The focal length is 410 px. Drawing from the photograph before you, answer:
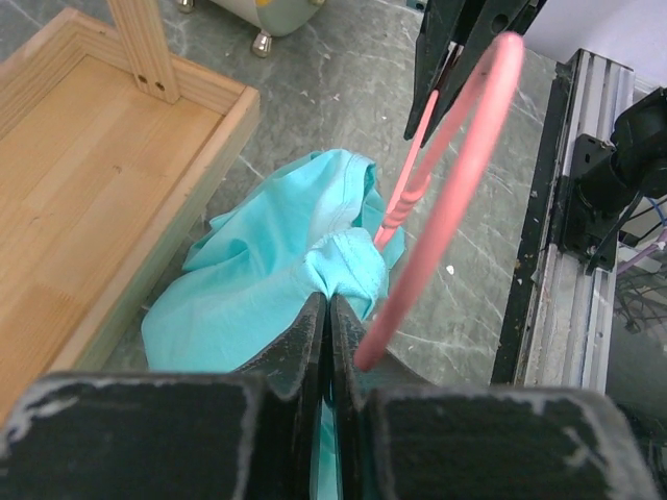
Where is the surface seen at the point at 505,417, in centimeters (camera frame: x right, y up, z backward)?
(1.4, -1.3, -3.2)

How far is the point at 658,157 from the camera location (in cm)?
40.5

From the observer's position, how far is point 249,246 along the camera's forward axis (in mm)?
357

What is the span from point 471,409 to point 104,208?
45.5cm

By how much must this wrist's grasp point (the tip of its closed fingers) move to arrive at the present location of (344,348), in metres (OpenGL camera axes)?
(0.001, -0.003, 0.056)

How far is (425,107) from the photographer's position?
0.818 feet

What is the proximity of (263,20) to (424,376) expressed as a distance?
430 millimetres

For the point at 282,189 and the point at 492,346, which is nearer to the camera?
the point at 282,189

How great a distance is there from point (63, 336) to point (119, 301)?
73mm

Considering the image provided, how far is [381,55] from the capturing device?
577 millimetres

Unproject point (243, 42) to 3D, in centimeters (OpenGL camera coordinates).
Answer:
(-11.9, 28.2, -54.2)

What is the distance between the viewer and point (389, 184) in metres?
0.491

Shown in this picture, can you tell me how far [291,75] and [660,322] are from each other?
1.903 feet

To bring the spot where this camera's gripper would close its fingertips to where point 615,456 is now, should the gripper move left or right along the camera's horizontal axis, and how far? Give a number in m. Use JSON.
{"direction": "right", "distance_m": 0.021}

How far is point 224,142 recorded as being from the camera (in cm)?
41.5

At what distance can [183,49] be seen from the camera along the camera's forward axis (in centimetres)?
52.0

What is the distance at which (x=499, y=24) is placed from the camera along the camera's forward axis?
217mm

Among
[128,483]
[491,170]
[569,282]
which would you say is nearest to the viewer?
[128,483]

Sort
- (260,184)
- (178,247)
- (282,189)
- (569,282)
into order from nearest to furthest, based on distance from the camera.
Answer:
(282,189)
(178,247)
(260,184)
(569,282)

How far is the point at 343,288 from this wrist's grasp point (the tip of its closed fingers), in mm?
7

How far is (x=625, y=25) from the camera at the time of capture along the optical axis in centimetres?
60.9

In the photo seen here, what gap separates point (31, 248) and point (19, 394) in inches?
5.29

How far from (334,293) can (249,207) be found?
9.35 inches

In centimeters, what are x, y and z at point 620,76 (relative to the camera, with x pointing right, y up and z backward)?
(46.2, 28.3, -64.6)

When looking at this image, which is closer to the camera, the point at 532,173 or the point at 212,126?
the point at 212,126

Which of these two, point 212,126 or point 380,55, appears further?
point 380,55

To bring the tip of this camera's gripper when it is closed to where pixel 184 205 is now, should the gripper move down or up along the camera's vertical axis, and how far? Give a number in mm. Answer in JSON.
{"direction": "up", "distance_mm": 63}
